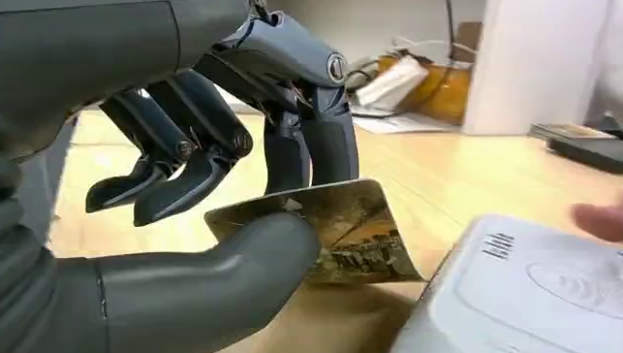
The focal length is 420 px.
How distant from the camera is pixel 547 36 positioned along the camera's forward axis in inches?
18.98

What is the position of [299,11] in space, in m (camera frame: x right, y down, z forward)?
(-0.032, -0.459, 1.149)

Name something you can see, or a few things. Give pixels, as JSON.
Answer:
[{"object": "sensor", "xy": [563, 311]}, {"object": "yellowish picture card", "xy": [350, 235]}]

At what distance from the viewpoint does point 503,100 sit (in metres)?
0.486

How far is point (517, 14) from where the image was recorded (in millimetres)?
452

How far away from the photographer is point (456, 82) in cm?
52.4

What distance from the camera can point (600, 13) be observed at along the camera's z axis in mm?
506

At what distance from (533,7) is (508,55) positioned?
5.9 cm

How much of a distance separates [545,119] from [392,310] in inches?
18.32

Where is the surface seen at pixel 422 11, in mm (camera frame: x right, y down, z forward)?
(206, -306, 768)

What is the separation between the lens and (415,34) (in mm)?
788

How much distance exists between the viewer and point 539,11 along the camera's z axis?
46.4 cm

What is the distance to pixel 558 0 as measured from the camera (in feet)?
1.543

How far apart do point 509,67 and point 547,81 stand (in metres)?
0.073
